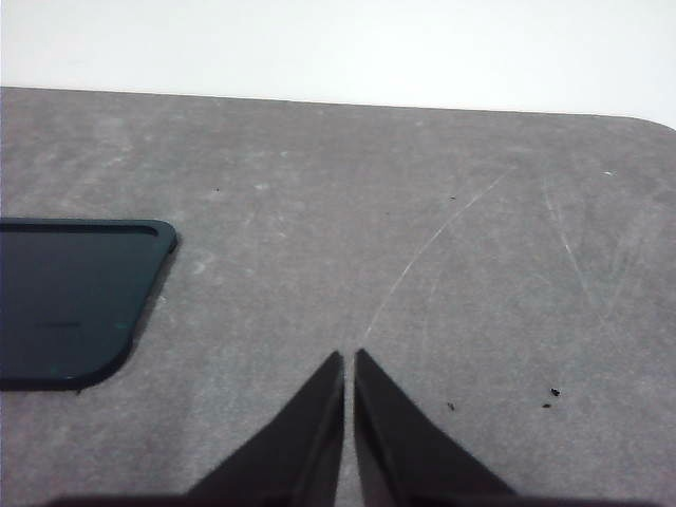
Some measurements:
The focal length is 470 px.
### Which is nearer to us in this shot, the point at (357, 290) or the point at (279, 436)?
point at (279, 436)

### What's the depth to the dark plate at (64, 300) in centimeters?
30.2

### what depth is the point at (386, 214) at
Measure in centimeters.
42.8

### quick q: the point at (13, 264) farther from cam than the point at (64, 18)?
No

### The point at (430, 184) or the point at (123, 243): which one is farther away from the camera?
point at (430, 184)

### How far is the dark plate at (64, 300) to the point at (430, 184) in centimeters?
33.7

